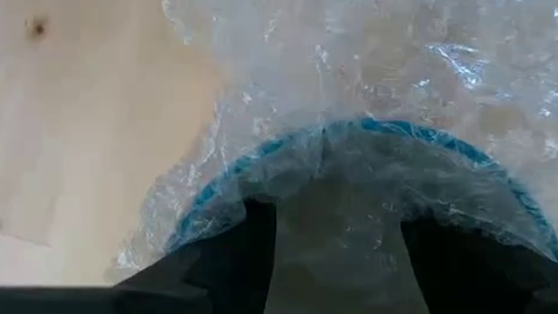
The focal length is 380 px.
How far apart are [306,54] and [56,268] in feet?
0.469

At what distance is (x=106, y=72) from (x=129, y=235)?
0.237 feet

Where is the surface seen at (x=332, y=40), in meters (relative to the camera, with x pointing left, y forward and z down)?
(-0.021, 0.151, -0.047)

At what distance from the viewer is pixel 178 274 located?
6.5 centimetres

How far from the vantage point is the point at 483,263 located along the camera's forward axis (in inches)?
2.59

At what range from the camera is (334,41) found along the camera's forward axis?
0.150m

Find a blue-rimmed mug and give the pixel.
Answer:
[372, 131]

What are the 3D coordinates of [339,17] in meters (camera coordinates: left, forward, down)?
(-0.024, 0.150, -0.056)

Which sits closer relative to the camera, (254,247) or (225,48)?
(254,247)

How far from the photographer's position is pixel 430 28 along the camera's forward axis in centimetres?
14.4

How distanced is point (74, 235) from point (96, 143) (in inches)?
1.63

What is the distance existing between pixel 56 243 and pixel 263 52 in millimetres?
124

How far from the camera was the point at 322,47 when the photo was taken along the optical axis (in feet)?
0.496

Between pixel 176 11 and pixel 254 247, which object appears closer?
pixel 254 247

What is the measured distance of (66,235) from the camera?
0.175 metres

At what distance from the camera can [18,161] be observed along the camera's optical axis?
17.7 cm

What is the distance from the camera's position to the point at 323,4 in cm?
15.2

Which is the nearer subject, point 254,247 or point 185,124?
point 254,247
